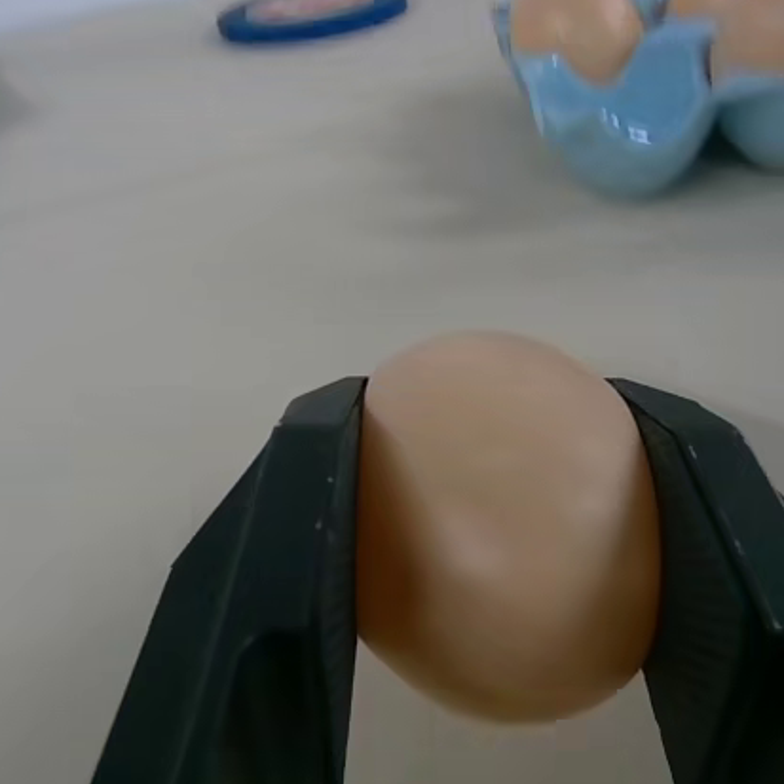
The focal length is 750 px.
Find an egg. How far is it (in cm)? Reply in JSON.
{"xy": [507, 564], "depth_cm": 7.3}
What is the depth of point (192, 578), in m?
0.066
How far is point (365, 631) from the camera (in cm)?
8.1
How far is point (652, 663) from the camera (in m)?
0.078
